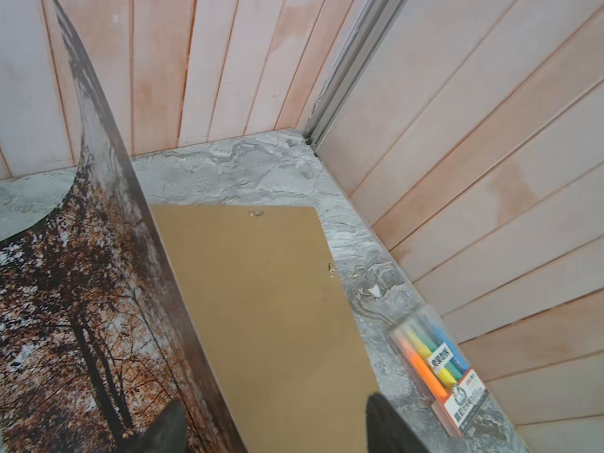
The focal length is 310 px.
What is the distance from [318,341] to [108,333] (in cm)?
23.4

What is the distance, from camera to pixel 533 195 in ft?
1.444

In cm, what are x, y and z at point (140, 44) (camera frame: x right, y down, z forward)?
(-17.3, -18.1, 32.3)

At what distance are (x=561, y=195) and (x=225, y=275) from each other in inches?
16.88

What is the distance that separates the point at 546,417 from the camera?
500mm

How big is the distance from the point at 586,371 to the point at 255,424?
0.451m

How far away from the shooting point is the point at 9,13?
23.9 cm

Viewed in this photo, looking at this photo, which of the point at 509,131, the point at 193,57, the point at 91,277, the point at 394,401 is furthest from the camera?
the point at 509,131

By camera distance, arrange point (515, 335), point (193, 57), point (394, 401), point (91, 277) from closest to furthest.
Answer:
point (91, 277), point (193, 57), point (394, 401), point (515, 335)

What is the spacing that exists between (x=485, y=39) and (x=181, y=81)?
1.285 feet

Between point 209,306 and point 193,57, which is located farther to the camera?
point 193,57

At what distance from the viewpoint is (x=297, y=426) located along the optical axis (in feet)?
1.072

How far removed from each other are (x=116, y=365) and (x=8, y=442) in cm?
8.8

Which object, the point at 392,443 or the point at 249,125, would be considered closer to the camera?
the point at 392,443

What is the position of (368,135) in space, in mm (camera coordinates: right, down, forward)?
(115, -151, 578)

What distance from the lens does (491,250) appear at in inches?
19.36

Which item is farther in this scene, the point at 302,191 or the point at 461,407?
the point at 302,191

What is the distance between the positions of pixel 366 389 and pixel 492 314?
261 mm

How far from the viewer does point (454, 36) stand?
17.70 inches

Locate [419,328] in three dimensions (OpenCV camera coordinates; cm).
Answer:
(16.4, 13.6, 45.7)

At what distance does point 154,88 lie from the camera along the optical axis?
1.206 feet

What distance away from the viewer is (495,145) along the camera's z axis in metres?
0.453

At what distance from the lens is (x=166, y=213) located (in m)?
0.384
